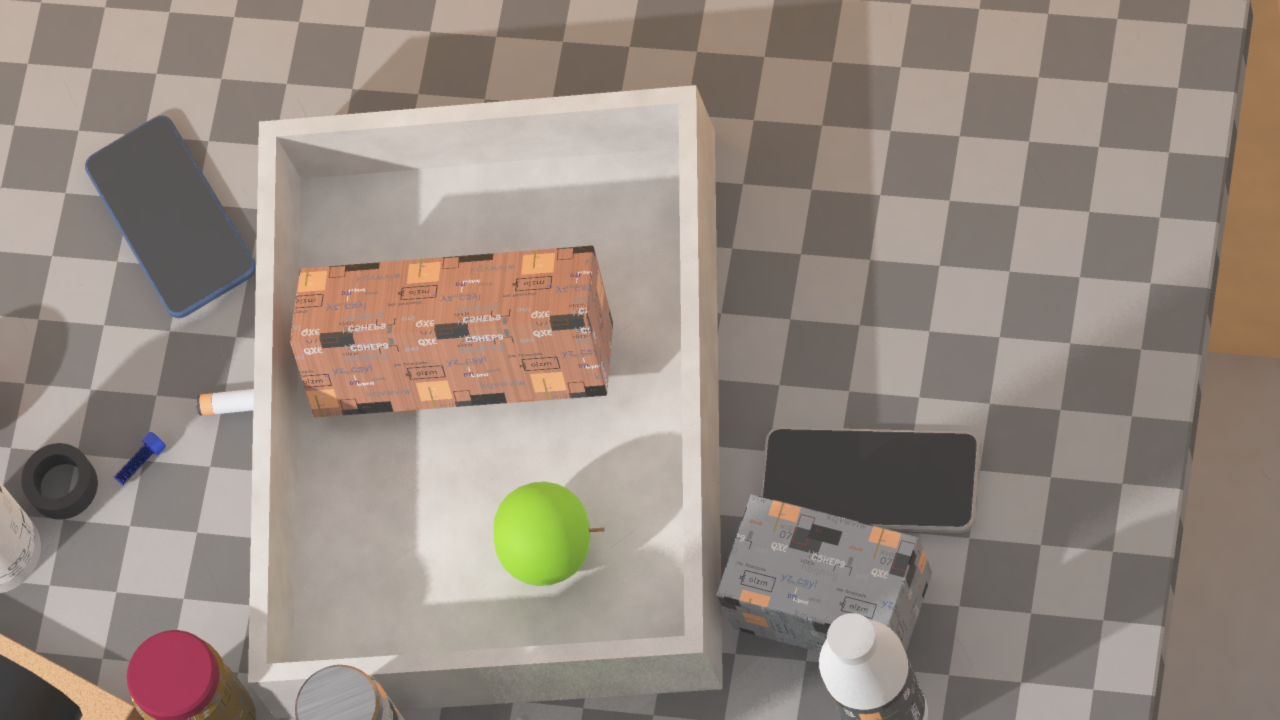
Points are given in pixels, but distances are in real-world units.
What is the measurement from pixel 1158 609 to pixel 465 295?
0.501 metres

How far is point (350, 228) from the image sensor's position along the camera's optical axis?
3.831 m

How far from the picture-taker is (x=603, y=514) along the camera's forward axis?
372.0cm

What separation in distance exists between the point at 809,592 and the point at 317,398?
1.228 feet

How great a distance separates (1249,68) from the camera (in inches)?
155.78

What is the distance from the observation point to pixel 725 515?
12.162ft

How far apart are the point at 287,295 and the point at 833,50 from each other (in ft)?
1.336

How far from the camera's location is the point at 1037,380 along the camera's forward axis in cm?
370.2

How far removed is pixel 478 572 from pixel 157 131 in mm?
408

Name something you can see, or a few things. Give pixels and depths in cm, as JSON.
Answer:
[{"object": "bottle", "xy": [869, 672], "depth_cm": 350.8}]

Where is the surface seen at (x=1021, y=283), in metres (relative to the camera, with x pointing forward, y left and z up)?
(3.730, -0.254, 0.051)

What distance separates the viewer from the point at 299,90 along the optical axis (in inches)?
152.79

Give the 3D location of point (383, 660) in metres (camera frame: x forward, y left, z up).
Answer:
(3.632, 0.166, -0.195)

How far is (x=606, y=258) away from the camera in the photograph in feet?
12.429

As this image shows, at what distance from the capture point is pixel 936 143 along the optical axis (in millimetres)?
3779

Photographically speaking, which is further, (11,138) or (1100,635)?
(11,138)
